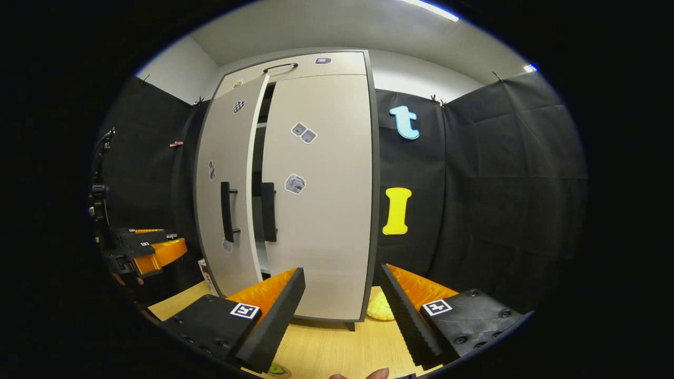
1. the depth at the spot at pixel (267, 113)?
35 cm
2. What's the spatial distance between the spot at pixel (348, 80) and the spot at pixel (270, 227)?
43 cm
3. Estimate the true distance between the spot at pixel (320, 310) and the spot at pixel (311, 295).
8 cm
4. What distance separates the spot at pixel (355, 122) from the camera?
34 cm
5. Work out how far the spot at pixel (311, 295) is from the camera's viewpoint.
37 cm
